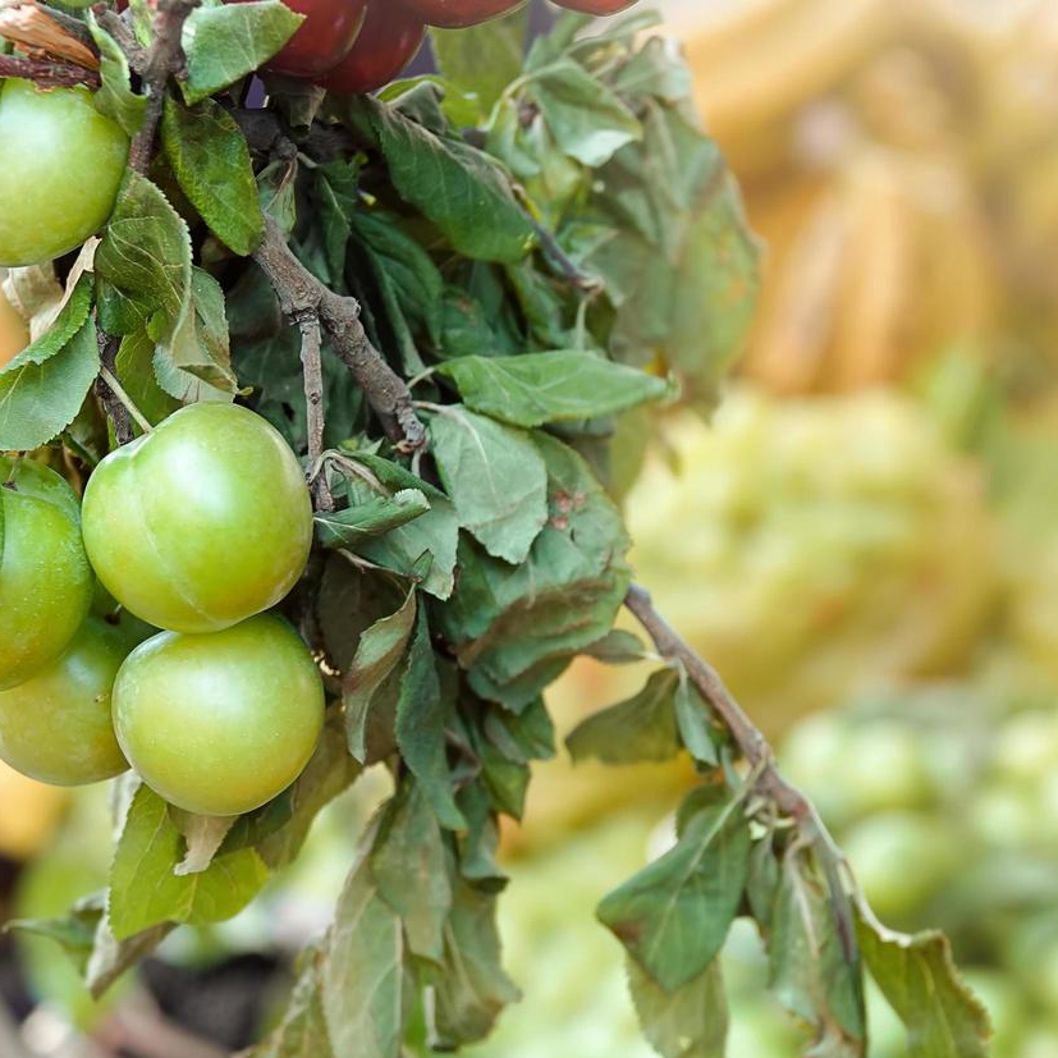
Looking through the camera, the twig at <755, 760> is about 46cm away.
Between pixel <435, 305> and the unripe green plum at <200, 520>, the one that comes first in depth is the unripe green plum at <200, 520>.
From the unripe green plum at <200, 520> to pixel <435, 305> it is 9cm.
Taking depth into account, the tree branch at <340, 335> and the twig at <755, 760> are 12cm apart.
The tree branch at <340, 335> has a depth from the camera of 41cm.
Looking at pixel <488, 511> and pixel <723, 228>, what sits nearer the lens is pixel <488, 511>.
By my estimate, the wilted leaf at <552, 385> is 42cm from the camera.
